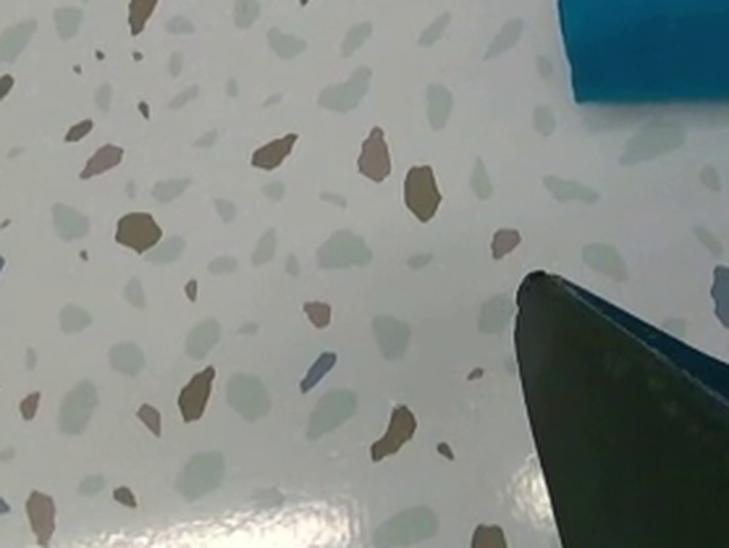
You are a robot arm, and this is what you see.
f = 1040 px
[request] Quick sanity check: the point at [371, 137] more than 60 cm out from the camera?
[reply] No
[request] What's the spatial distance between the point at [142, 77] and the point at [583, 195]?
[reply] Approx. 18.5 cm
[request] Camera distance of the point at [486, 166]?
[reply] Approx. 35.3 cm
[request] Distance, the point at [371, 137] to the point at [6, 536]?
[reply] Approx. 19.7 cm
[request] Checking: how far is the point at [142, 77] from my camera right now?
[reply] Approx. 41.4 cm
